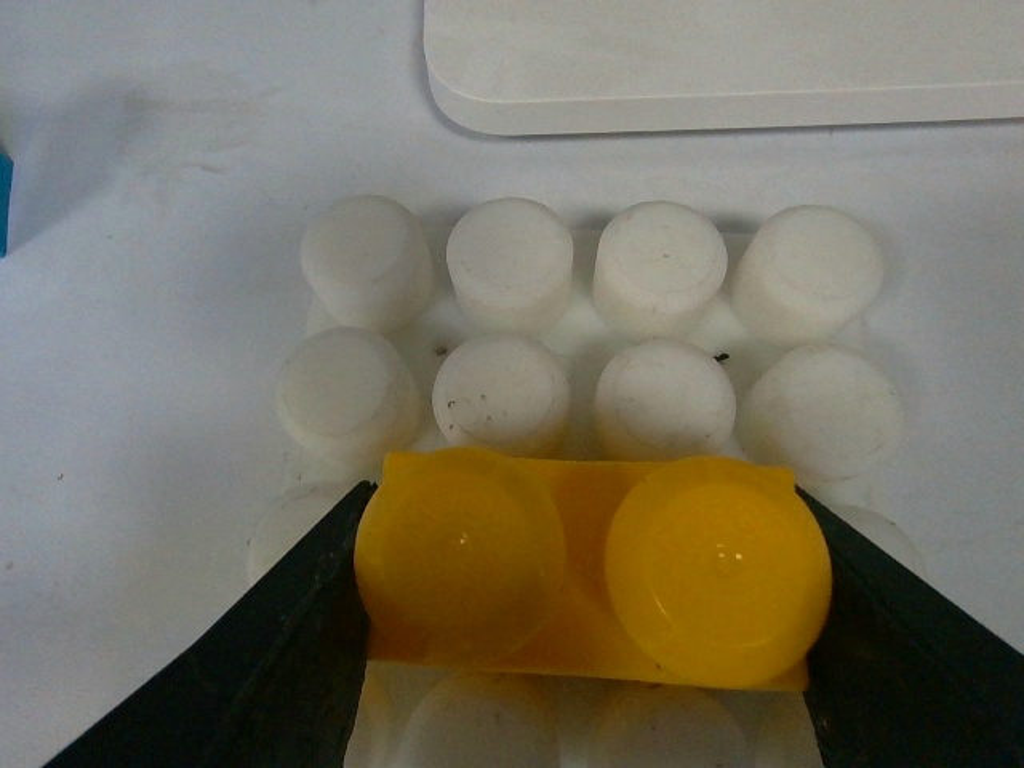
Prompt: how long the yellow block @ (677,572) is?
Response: 55 millimeters

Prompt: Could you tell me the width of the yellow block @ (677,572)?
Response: 28 millimeters

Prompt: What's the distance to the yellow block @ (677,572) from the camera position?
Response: 72 millimeters

